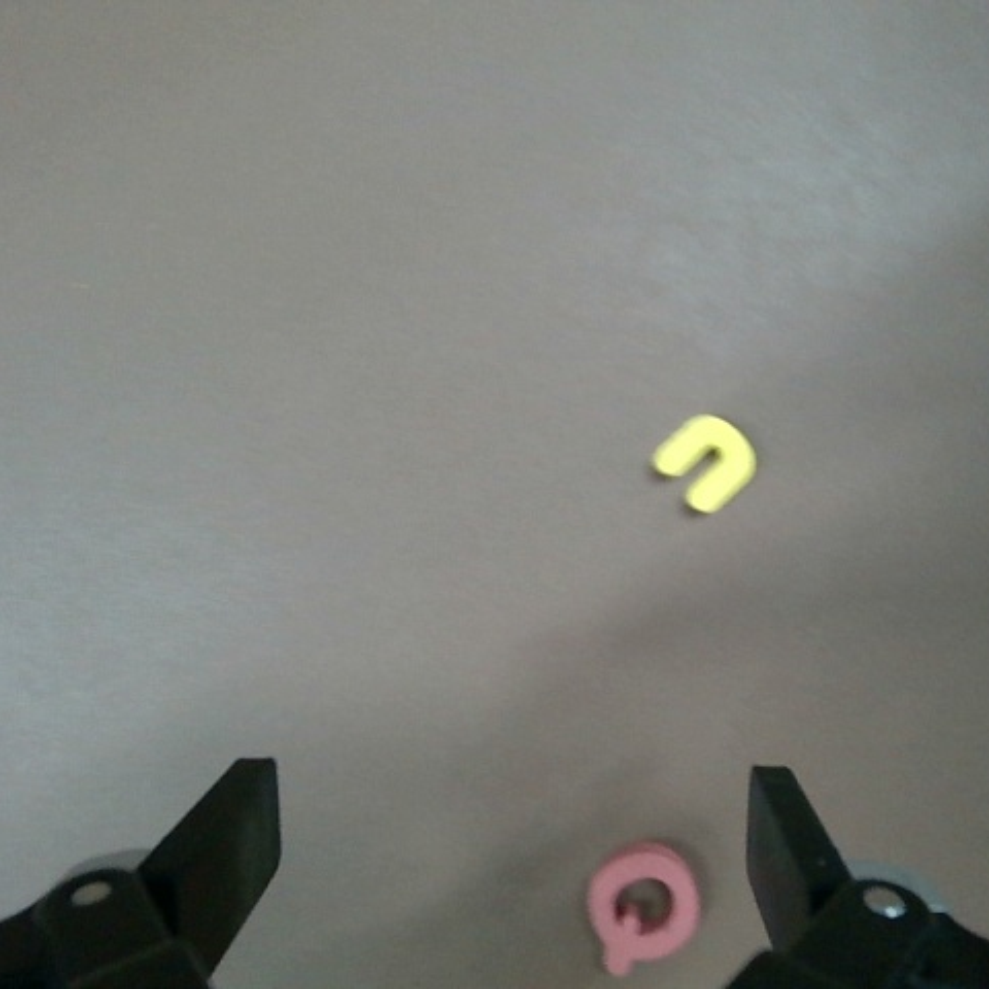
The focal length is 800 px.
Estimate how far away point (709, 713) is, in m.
0.24
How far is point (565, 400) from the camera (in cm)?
23.9
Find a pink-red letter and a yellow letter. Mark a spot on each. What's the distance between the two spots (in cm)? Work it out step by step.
Pink-red letter: at (639, 907), depth ≈ 24.1 cm
Yellow letter: at (732, 454), depth ≈ 23.2 cm
Difference in the image plane ≈ 13.9 cm
Depth difference = 24.1 - 23.2 = 0.9 cm
Straight-line distance = √(difference in the image plane² + depth difference²) = √(13.9² + 0.9²) = 13.9 cm
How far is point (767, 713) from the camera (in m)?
0.24
